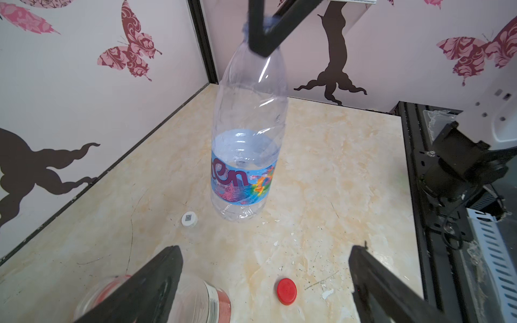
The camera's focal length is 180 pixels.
To drag the red cap seen at x=286, y=288 away from the bottle seen at x=202, y=304, should I pull it leftward in the picture?
Options: yes | no
no

When passing the bottle seen at x=202, y=304 over to the red cap seen at x=286, y=288, does the object travel rightward in the photo?
Options: no | yes
yes

